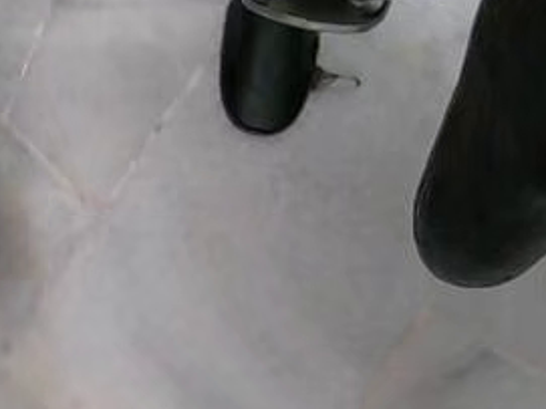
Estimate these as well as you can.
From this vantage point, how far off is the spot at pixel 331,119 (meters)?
0.648m
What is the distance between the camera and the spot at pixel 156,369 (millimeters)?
637mm
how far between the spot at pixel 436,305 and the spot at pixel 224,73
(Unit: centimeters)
24.6cm
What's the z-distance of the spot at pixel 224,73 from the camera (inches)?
24.7in
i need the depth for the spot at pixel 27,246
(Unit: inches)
24.8in
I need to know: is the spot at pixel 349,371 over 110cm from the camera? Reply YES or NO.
NO
